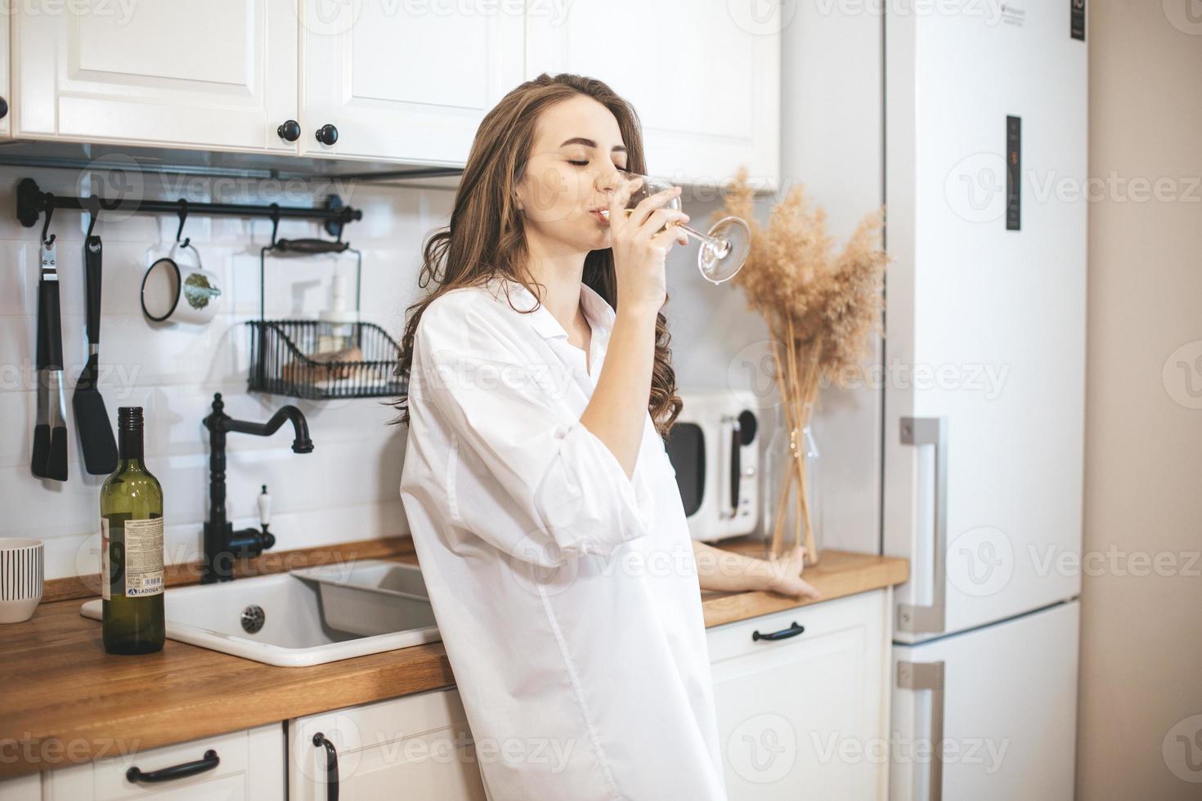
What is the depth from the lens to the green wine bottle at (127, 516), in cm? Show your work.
Edges: (129, 407), (135, 654)
Real size across the line of sight ≈ 31.3 cm
Apparent size = √((135 - 129)² + (654 - 407)²) = 247 px
Focal length ≈ 1090 px
Depth = focal length · real size / apparent size = 1090 · 31.3 / 247 = 138.1 cm
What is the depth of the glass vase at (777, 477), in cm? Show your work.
Edges: (778, 401), (775, 554)
Real size across the line of sight ≈ 29.3 cm
Apparent size = √((778 - 775)² + (554 - 401)²) = 153 px
Depth = focal length · real size / apparent size = 1090 · 29.3 / 153 = 208.7 cm
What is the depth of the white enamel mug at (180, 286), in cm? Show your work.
Edges: (185, 238), (185, 323)
Real size across the line of sight ≈ 13.7 cm
Apparent size = 323 - 238 = 85 px
Depth = focal length · real size / apparent size = 1090 · 13.7 / 85 = 175.7 cm
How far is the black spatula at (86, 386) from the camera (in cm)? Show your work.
Edges: (86, 237), (104, 475)
Real size across the line of sight ≈ 37.0 cm
Apparent size = √((104 - 86)² + (475 - 237)²) = 239 px
Depth = focal length · real size / apparent size = 1090 · 37.0 / 239 = 168.7 cm
